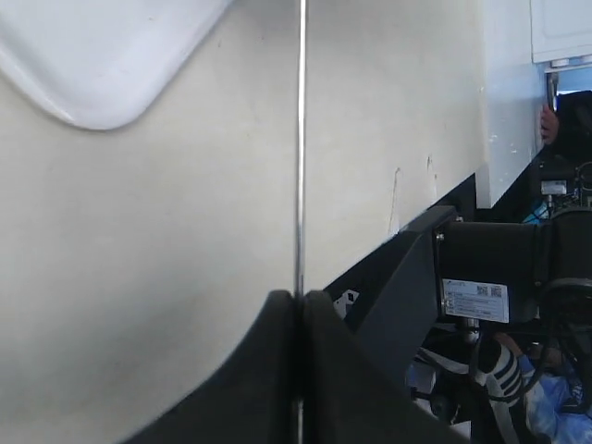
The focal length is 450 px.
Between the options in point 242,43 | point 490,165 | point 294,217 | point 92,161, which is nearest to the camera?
point 92,161

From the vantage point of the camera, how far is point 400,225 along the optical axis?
44.6 cm

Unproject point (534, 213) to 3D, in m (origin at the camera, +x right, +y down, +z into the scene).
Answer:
(0.704, 0.035, 1.348)

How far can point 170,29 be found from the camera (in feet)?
0.680

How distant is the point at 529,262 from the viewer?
1.350ft

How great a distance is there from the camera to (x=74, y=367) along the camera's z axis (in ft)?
0.551

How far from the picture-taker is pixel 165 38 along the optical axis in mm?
204

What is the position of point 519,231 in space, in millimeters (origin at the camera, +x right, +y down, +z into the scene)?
(212, 29, 432)

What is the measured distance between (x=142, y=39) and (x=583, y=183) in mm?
1386

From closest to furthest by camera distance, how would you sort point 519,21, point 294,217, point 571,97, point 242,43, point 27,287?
point 27,287
point 242,43
point 294,217
point 519,21
point 571,97

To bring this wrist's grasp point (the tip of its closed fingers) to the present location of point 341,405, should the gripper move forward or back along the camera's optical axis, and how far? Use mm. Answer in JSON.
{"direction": "back", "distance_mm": 51}

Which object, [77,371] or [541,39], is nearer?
[77,371]

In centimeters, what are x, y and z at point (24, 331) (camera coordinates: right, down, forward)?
(-9.0, 4.4, 15.4)

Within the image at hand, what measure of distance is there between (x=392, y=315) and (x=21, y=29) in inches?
14.69

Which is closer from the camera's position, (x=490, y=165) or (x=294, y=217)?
(x=294, y=217)

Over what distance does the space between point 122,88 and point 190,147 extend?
4.3 cm

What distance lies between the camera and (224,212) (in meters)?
0.236

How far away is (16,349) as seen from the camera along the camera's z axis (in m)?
0.152

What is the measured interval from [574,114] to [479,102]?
1.010 m

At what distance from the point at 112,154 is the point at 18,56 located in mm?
46

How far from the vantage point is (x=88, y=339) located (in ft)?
0.567

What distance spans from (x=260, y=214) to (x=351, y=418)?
200 millimetres

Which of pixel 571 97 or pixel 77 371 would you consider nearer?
pixel 77 371

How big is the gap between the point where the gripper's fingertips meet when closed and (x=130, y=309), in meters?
0.098

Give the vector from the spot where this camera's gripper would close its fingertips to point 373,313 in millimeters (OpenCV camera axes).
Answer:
(71, 71, 301)

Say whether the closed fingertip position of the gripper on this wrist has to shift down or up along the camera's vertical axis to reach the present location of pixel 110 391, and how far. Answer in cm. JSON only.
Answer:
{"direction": "down", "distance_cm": 4.3}

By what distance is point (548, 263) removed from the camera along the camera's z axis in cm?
40.3
